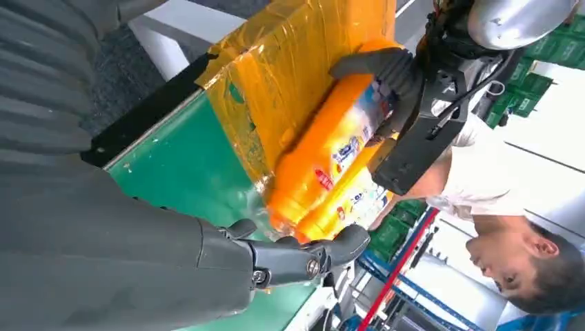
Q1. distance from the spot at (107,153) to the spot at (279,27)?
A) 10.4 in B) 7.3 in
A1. B)

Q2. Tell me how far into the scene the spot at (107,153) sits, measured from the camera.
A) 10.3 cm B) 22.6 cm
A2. B)

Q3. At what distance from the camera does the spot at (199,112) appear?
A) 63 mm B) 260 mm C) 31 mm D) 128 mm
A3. B)

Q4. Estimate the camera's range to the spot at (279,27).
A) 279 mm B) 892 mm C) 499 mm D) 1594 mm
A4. A)

